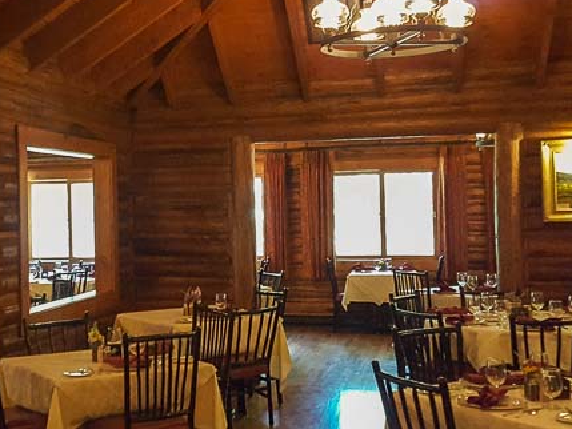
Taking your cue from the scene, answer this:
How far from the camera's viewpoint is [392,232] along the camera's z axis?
1368 cm

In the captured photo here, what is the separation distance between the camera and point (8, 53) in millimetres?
6573

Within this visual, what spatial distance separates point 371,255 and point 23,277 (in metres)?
7.76

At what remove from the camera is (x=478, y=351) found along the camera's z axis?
21.4 feet

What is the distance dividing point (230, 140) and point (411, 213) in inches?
199

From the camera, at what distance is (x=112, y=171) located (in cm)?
895

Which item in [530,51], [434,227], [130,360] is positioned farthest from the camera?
[434,227]

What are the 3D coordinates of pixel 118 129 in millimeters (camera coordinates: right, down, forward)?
(-1903, -958, 9155)

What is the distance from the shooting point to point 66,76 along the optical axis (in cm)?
753

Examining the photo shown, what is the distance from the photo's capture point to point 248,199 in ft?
30.8

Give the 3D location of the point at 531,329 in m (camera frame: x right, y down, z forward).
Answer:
(1.80, 0.85, 6.46)

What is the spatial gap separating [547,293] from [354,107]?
2781mm

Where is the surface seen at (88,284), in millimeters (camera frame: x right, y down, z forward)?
(-3047, 1088, 12527)

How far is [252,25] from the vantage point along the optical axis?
8401mm

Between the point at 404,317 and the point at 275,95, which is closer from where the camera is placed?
the point at 404,317

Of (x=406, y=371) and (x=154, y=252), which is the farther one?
(x=154, y=252)

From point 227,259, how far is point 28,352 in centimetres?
364

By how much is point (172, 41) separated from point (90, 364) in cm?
427

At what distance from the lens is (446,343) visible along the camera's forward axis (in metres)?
5.78

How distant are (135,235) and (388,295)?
4030mm

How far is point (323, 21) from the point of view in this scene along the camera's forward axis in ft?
16.3

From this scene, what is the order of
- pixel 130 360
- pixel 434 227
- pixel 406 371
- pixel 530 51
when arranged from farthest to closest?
pixel 434 227 → pixel 530 51 → pixel 406 371 → pixel 130 360

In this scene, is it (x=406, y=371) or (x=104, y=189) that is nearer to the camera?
(x=406, y=371)
